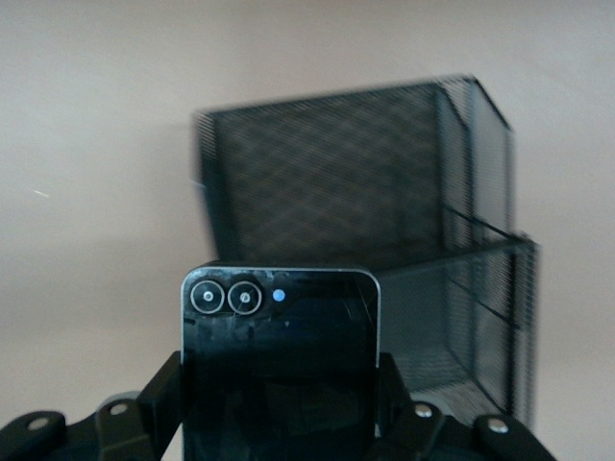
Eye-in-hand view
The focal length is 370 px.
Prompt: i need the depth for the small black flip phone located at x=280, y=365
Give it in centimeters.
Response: about 13.7 centimeters

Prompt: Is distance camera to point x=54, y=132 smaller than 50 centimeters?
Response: yes

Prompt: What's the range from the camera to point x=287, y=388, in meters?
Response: about 0.138 meters

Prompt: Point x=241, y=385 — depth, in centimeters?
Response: about 13.8 centimeters

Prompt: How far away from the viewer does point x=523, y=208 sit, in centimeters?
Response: about 44.5 centimeters

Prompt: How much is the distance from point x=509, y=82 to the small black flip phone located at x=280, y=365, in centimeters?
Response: about 41.3 centimeters

